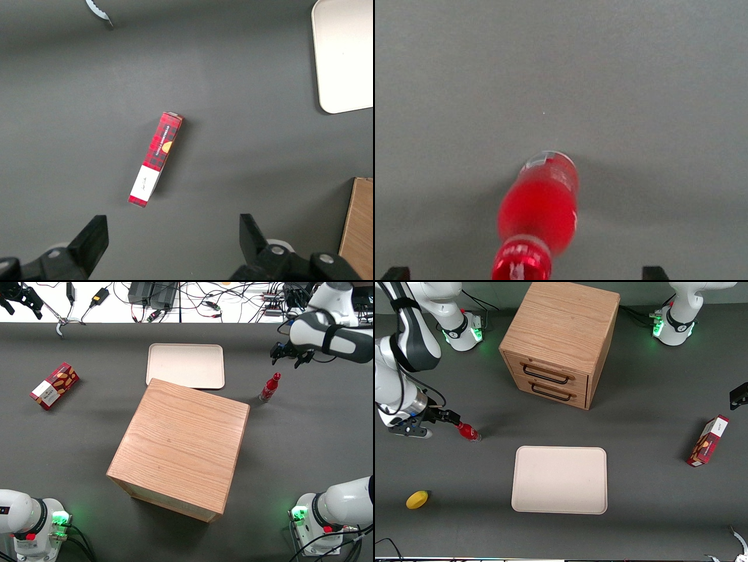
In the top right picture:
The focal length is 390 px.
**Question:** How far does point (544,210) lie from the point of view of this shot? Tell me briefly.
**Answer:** Depth: 227 mm.

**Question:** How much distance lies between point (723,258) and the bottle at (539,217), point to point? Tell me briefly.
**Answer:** My estimate is 227 mm.

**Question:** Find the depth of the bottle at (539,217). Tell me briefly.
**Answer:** Estimated at 221 mm.

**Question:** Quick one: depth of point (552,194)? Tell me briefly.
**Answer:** It's about 244 mm away.

